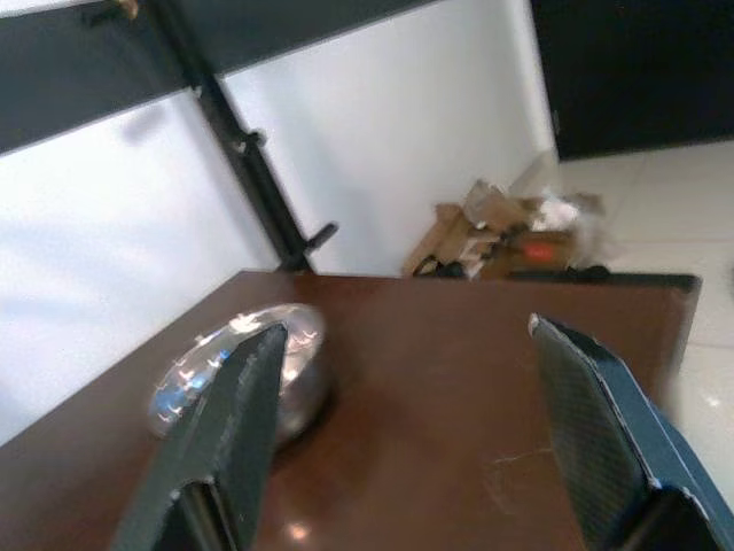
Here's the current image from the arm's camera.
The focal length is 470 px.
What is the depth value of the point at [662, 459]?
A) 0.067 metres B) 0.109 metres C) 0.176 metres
A

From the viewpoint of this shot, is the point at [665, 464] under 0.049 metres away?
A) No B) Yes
A

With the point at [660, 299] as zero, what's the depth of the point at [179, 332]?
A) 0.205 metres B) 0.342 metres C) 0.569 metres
B

